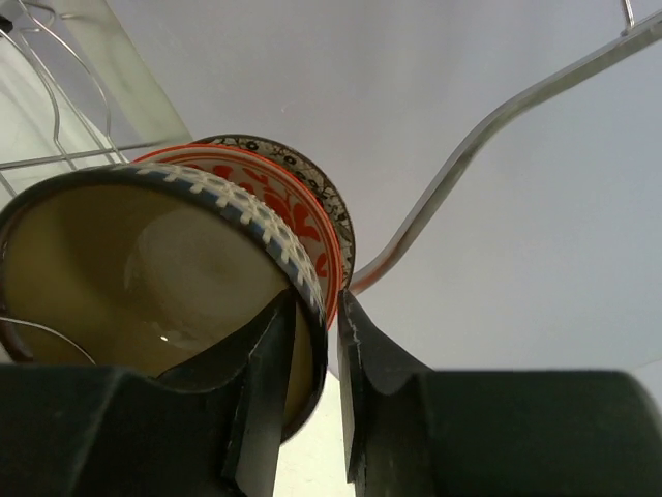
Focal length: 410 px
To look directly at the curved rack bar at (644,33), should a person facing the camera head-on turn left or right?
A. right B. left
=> B
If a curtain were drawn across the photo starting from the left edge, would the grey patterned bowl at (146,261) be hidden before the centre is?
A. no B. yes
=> B
